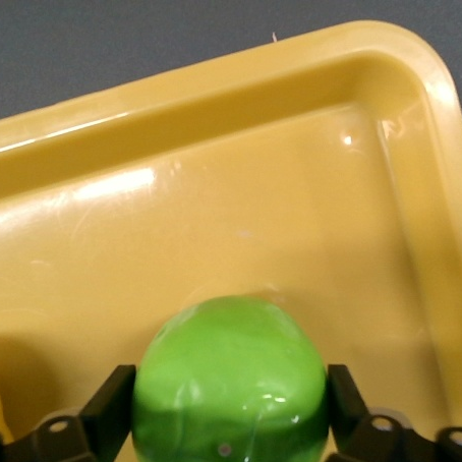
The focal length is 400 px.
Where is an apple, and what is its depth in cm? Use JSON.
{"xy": [229, 393], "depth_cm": 12.1}
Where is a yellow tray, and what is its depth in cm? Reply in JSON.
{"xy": [451, 183], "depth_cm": 16.0}
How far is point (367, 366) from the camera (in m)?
0.187
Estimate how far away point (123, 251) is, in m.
0.184
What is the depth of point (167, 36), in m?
0.182
